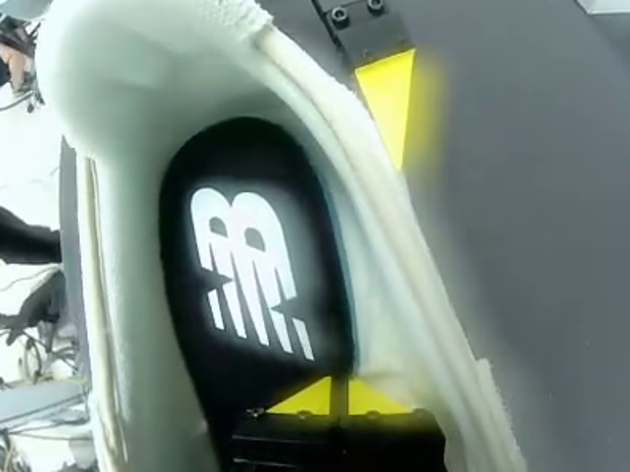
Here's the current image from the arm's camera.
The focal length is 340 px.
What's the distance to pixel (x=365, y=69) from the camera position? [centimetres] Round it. Around 9 centimetres.
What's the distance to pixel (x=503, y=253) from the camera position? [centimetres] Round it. Around 12 centimetres.
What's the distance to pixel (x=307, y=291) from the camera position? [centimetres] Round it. Around 11 centimetres.
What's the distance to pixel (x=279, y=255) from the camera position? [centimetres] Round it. Around 11 centimetres.
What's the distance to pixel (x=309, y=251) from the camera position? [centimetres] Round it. Around 11 centimetres.
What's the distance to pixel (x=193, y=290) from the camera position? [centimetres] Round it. Around 11 centimetres.
